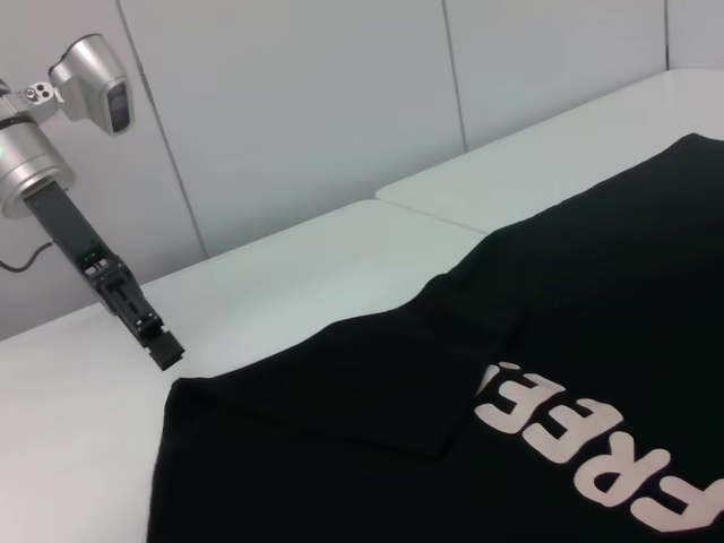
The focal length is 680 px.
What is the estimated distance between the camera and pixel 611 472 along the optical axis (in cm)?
35.6

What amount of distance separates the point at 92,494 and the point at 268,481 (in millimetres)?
124

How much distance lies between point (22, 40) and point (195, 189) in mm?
234

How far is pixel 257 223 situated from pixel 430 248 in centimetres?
28.4

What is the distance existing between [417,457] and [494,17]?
72.7cm

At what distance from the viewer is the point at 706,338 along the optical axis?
17.50 inches

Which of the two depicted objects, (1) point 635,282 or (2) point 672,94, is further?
(2) point 672,94

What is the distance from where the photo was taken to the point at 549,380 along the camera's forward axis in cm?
43.7

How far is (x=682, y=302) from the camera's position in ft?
1.61

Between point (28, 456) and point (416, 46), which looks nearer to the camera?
point (28, 456)

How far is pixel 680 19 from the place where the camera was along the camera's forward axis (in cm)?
106.3

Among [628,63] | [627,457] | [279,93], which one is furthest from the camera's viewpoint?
[628,63]

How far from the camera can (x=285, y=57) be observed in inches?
32.74

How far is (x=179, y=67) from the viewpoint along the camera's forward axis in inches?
30.80

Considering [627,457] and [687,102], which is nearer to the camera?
[627,457]

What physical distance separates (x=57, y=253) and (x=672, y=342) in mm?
640

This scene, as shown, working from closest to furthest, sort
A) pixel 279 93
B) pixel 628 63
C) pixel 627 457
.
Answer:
pixel 627 457 → pixel 279 93 → pixel 628 63

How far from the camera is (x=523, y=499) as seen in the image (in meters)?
0.35

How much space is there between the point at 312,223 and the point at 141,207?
199 millimetres

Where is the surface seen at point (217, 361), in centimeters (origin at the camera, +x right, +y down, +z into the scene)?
(-12.5, 7.3, 56.5)

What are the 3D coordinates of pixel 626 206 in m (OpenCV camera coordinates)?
(0.245, -0.063, 0.659)

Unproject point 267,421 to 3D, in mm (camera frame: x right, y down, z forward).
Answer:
(-68, 100, 461)

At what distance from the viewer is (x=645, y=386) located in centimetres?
41.3
